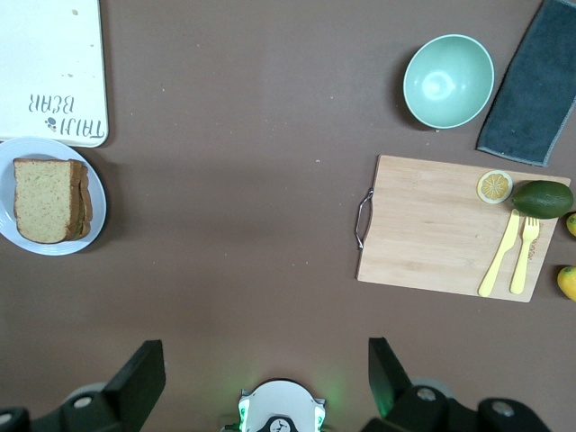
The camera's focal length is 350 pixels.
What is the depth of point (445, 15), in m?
0.545
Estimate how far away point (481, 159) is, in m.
0.599
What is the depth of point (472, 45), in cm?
51.4
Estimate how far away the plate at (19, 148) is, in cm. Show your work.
Physical size ≈ 21.8 cm
Edges: (53, 140), (53, 255)
Size in pixels = 255 - 140 = 115 px
Distance = focal length · physical size / size in pixels = 350 · 21.8 / 115 = 66.3 cm
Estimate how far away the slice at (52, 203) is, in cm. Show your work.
Physical size ≈ 13.8 cm
Edges: (52, 160), (53, 242)
Size in pixels = √((53 - 52)² + (242 - 160)²) = 82 px
Distance = focal length · physical size / size in pixels = 350 · 13.8 / 82 = 58.9 cm
